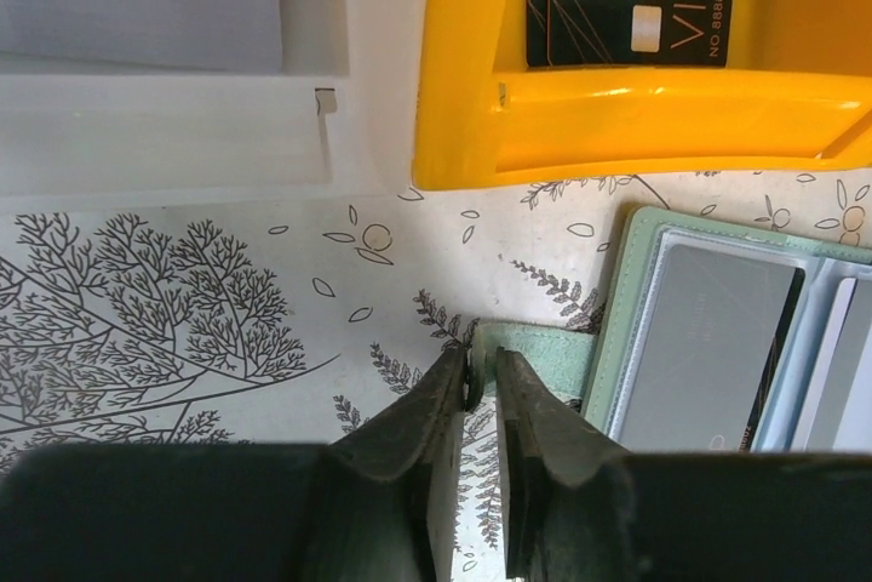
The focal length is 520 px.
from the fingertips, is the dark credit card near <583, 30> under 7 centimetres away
No

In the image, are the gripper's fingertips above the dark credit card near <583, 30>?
No

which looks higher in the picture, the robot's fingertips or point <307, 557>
The robot's fingertips

